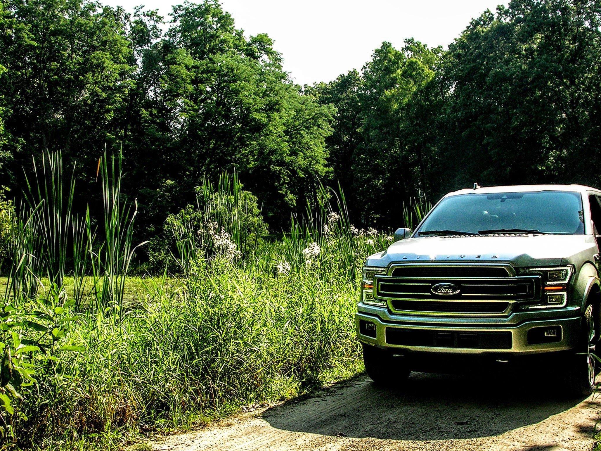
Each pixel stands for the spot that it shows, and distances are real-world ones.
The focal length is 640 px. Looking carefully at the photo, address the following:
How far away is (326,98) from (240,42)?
21.6m

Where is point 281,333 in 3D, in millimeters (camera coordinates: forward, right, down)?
(7385, -220, 1242)

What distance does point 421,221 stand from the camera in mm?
8530

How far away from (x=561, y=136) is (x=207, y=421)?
37.8m

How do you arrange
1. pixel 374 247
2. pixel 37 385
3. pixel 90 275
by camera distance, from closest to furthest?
pixel 37 385, pixel 90 275, pixel 374 247

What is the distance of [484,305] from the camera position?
5727 millimetres

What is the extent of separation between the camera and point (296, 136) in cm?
4629

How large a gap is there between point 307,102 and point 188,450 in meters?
44.5

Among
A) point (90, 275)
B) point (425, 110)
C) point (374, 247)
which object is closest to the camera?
point (90, 275)

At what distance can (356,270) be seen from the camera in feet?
33.8

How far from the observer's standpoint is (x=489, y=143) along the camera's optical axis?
40.5 m

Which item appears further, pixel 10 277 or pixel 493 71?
pixel 493 71

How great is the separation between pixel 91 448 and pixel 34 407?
1.76 feet

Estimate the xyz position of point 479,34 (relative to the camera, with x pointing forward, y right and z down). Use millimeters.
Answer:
(43274, 11973, -12691)

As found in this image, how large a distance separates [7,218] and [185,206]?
3207cm

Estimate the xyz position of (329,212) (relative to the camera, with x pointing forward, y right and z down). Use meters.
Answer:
(10.68, 0.48, -0.21)

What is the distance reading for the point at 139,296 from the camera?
729 cm

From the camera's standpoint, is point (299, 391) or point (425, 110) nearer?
point (299, 391)

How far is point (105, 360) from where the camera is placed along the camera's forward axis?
5.44m

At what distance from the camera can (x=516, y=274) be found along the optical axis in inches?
223

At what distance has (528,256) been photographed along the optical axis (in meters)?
5.73

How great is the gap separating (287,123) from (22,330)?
41.8 meters

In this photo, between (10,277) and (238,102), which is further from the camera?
(238,102)
